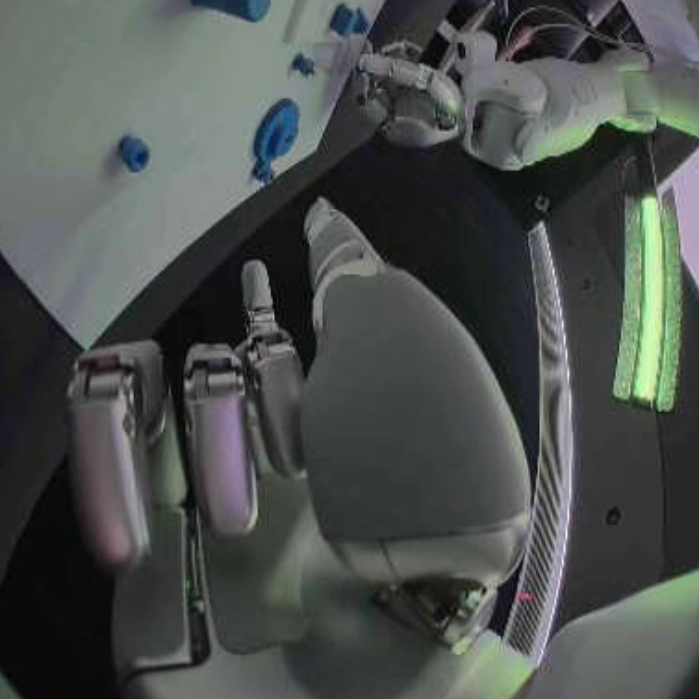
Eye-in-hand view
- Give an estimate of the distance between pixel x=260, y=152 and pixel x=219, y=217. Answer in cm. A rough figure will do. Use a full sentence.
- The segment joining pixel x=260, y=152 and pixel x=219, y=217 has a length of 8 cm.
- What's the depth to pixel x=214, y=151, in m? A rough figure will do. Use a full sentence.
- The z-distance from the camera to pixel x=214, y=151 is 0.16 m.
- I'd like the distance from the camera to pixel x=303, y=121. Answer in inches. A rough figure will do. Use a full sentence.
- Seen from the camera, pixel x=303, y=121 lies at a depth of 10 in.
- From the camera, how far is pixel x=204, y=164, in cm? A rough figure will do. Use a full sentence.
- Measured from the camera, pixel x=204, y=164 is 16 cm away.
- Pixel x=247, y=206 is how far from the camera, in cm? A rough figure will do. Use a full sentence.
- Pixel x=247, y=206 has a depth from the camera of 30 cm.
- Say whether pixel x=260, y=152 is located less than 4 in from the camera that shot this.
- nope
